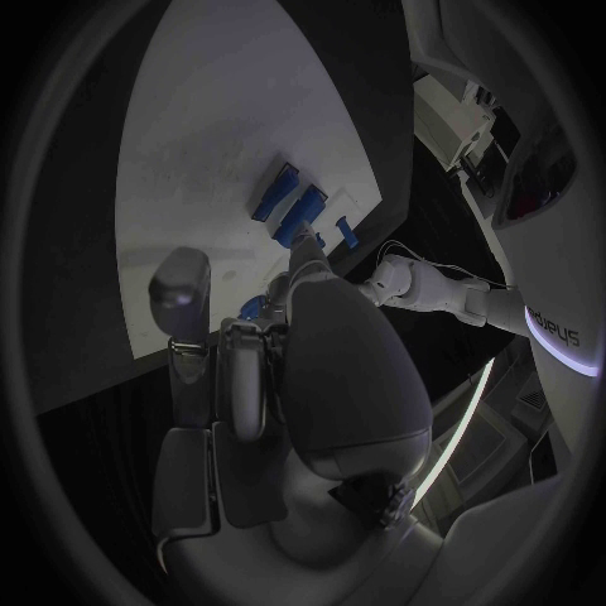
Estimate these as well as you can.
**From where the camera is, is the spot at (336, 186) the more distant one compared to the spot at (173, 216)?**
Yes.

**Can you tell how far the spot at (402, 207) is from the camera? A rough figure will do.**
459 mm.

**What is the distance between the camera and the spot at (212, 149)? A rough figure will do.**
89 mm.

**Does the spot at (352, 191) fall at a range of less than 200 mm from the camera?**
No.

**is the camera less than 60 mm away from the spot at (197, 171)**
No.

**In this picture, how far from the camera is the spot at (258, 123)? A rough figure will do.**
93 mm.

